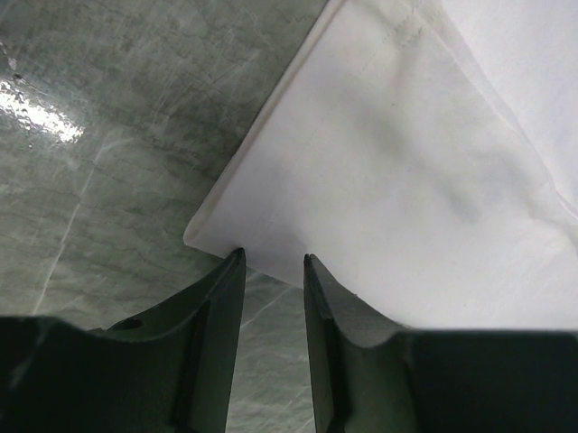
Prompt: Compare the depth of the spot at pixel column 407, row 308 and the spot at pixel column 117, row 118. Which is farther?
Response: the spot at pixel column 407, row 308

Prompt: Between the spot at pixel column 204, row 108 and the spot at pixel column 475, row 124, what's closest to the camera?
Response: the spot at pixel column 204, row 108

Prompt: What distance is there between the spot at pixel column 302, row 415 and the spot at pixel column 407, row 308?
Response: ~9.6 centimetres

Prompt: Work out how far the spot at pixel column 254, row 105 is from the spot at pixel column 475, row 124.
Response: ~10.4 centimetres

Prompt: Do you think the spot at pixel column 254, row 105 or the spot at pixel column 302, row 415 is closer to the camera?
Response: the spot at pixel column 254, row 105

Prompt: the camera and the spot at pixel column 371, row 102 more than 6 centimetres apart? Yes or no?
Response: yes

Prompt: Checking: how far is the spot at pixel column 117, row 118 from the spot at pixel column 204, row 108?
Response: ~2.8 centimetres

